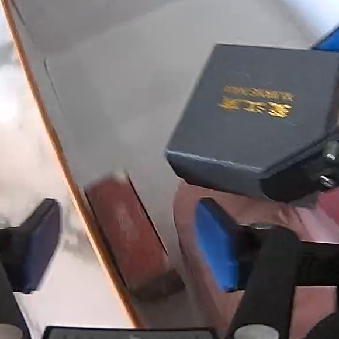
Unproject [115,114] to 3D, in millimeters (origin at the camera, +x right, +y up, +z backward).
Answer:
(-41, 42, -329)

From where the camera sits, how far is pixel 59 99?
13.27 inches

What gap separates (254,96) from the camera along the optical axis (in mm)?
197

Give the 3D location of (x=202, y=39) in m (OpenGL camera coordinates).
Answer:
(0.028, 0.107, -0.349)

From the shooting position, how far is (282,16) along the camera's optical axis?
13.79 inches

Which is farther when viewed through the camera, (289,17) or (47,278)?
(289,17)

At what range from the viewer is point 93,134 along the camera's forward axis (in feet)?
1.064

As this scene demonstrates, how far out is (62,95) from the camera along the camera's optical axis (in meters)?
0.339

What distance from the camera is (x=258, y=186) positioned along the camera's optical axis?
18.2cm

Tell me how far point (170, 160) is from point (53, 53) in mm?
202

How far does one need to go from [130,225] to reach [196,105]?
0.065 metres

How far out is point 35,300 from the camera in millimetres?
284

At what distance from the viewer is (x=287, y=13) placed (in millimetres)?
351

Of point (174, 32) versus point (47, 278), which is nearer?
point (47, 278)

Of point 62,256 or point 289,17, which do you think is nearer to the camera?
point 62,256

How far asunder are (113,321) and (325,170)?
190 mm

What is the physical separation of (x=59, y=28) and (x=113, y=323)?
227mm

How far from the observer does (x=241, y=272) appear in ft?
0.327

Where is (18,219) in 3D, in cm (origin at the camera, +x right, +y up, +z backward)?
(-11.0, -3.9, -30.8)

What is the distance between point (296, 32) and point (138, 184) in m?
0.182

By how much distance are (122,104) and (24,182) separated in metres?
0.097
